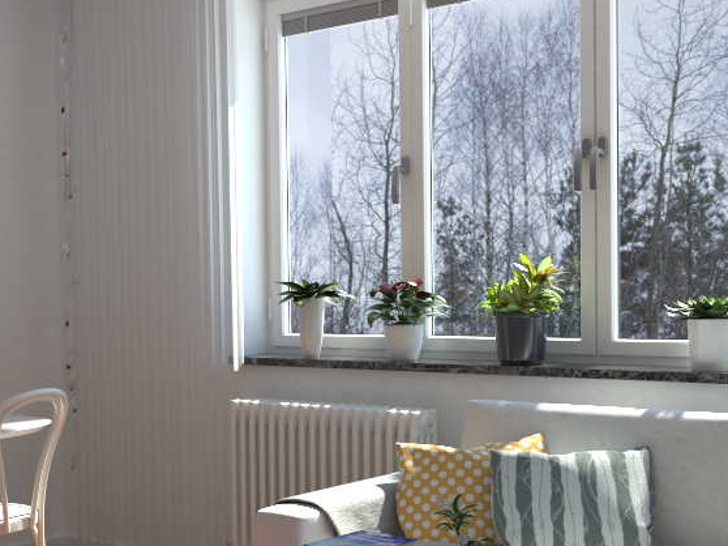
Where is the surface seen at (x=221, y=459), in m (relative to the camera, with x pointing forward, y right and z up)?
(4.70, -0.59, -0.76)

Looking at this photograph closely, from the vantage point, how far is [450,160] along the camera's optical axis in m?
4.44

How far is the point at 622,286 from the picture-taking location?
402 centimetres

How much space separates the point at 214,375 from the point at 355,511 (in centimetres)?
158

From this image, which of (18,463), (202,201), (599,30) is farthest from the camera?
(18,463)

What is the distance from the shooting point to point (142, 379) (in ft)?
16.3

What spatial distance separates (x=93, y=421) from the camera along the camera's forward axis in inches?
204

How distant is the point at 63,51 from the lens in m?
5.39

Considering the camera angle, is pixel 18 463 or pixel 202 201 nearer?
pixel 202 201

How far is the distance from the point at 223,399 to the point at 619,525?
202 cm

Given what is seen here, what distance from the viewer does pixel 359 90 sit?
4.69 m

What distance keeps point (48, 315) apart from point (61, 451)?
65 centimetres

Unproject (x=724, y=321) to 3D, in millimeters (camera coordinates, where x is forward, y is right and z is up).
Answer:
(3606, 1106, -152)

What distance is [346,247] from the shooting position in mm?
4728

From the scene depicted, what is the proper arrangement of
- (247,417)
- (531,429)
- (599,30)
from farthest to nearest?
1. (247,417)
2. (599,30)
3. (531,429)

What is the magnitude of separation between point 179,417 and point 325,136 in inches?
52.0

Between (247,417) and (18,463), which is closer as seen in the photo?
(247,417)

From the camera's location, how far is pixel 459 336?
4.40 m

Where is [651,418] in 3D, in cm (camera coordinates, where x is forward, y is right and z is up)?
(335, 82, -42)

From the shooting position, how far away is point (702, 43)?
387cm

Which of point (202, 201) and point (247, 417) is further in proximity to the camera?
point (202, 201)

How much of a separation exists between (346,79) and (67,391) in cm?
200

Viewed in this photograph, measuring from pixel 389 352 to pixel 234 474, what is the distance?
2.56 feet
